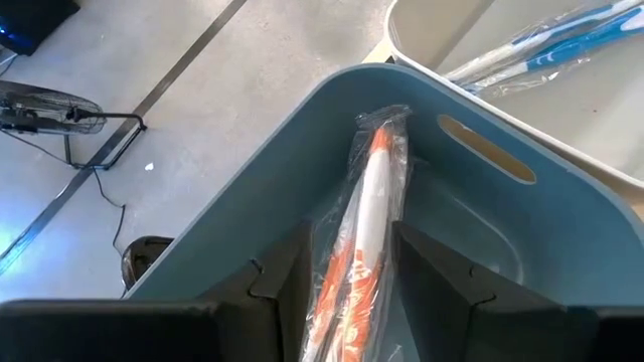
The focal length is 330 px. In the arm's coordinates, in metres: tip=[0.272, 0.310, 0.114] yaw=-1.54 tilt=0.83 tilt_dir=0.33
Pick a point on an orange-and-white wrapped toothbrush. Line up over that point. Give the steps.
Orange-and-white wrapped toothbrush: pixel (367, 217)
Where the gripper would land: (381, 268)
Error right in the picture ≈ -0.003 m
Error up in the picture ≈ 0.024 m
Picture right, in the arm's axes = (cos(yaw), sin(yaw)) = (cos(-1.54), sin(-1.54)) = (0.031, -1.000)
Picture up, in the arm's axes = (-sin(yaw), cos(yaw)) = (1.000, 0.031)
Move = error right · picture right + error up · picture up = -0.003 · (0.031, -1.000) + 0.024 · (1.000, 0.031) = (0.024, 0.004) m
Target = tip + move = (0.272, 0.310) + (0.024, 0.004) = (0.296, 0.314) m
Length of the move = √(0.024² + 0.004²) = 0.024 m
Lined up before the move (within 0.02 m)? 0.024 ≥ 0.02, so no
